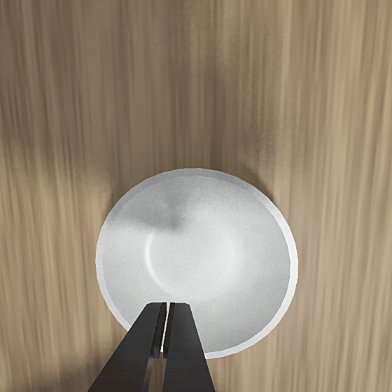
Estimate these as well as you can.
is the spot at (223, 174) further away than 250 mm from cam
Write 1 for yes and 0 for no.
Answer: 0
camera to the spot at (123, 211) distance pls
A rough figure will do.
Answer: About 129 mm.
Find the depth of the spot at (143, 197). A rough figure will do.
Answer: I'd estimate 130 mm.
